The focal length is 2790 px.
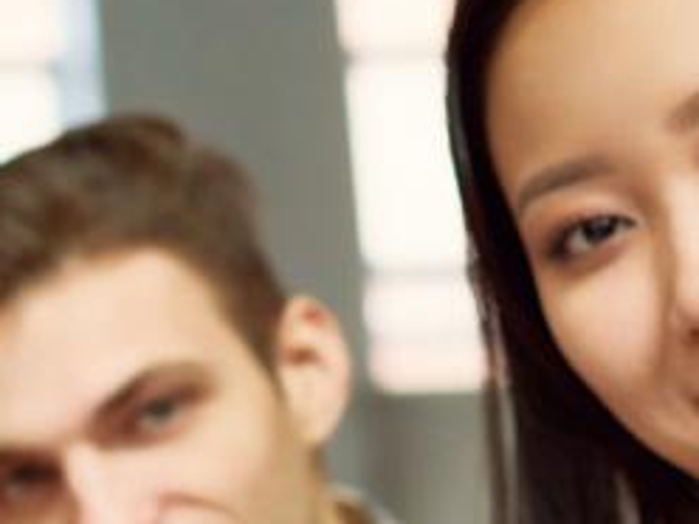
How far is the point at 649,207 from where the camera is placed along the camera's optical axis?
1.43 m

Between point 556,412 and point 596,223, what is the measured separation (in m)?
0.25

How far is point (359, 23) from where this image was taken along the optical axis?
8083mm

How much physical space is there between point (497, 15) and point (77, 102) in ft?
20.7

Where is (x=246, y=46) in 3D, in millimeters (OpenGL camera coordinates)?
(-283, 590, -7683)

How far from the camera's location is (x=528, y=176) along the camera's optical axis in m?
1.48

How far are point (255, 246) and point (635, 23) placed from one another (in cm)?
118

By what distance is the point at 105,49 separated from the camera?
7595 mm

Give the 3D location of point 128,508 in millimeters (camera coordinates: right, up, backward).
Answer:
(-177, -198, -2235)

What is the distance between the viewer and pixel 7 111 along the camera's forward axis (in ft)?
25.8

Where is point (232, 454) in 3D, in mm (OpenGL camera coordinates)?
(-97, -161, -2326)

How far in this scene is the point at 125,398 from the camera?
7.57 ft

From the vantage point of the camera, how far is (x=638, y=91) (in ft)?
4.70

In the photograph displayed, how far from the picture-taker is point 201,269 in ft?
8.09

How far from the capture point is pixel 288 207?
7578mm

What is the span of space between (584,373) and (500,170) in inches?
4.8

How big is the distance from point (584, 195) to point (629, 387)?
10 centimetres
